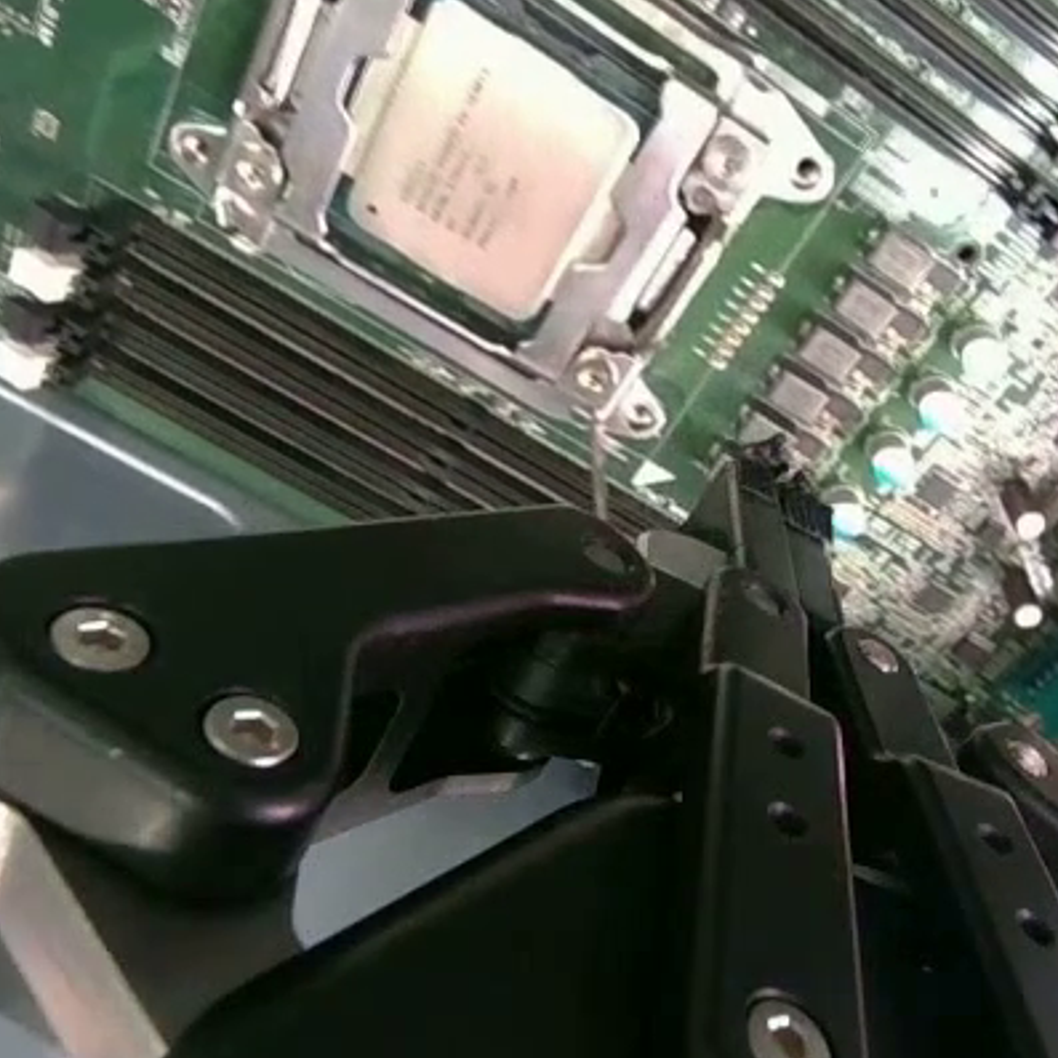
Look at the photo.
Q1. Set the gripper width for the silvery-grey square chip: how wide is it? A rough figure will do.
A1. about 4 cm

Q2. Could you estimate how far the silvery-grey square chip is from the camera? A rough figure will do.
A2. about 18 cm

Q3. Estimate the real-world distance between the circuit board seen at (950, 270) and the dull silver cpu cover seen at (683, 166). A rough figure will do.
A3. about 5 cm

